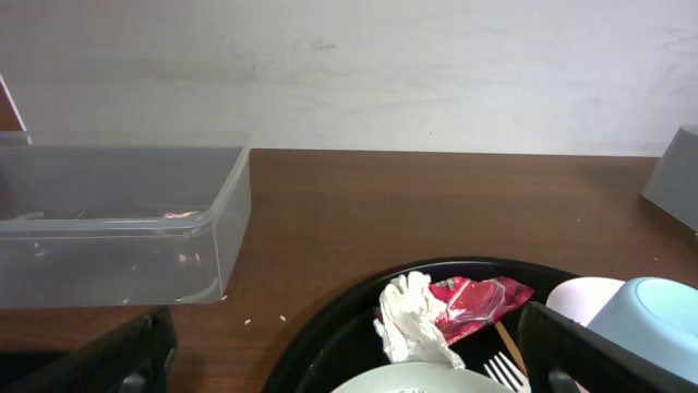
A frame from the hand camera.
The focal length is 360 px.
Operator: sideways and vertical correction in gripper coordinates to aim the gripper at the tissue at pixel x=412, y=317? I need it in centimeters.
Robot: You'd move 4.9 centimeters right and 13.3 centimeters down.
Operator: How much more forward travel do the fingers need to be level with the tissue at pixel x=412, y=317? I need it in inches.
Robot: Around 5.3 inches forward.
